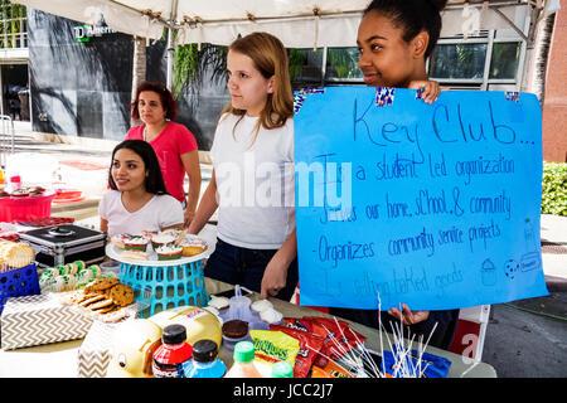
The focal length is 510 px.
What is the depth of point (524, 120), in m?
1.398
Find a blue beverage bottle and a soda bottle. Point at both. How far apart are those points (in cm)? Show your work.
Blue beverage bottle: pixel (204, 362), depth ≈ 96.6 cm
Soda bottle: pixel (171, 353), depth ≈ 99.5 cm
Offset across the image ≈ 6.9 cm
Depth offset = 99.5 - 96.6 = 2.9 cm
Straight-line distance = √(offset across the image² + depth offset²) = √(6.9² + 2.9²) = 7.5 cm
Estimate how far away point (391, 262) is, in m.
1.283
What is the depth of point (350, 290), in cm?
127.8
